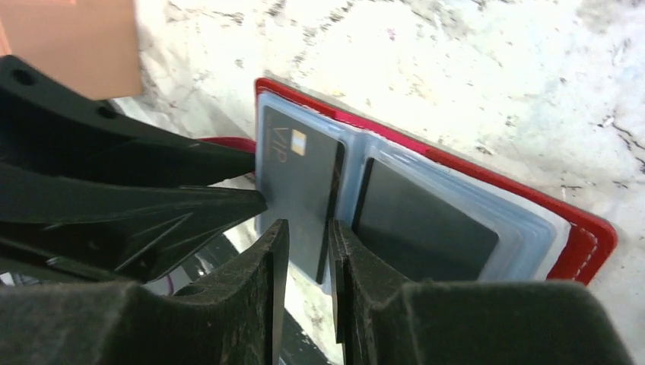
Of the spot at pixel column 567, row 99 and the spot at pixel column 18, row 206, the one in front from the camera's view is the spot at pixel column 567, row 99.
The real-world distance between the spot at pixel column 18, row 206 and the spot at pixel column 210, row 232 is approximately 8.2 cm.
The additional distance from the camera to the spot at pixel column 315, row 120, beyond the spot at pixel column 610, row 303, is 5.1 cm.
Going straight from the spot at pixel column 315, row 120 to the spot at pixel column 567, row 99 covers 8.9 cm.
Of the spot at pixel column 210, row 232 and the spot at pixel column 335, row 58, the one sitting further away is the spot at pixel column 210, row 232.
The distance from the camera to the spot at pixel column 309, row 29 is 14.3 cm.
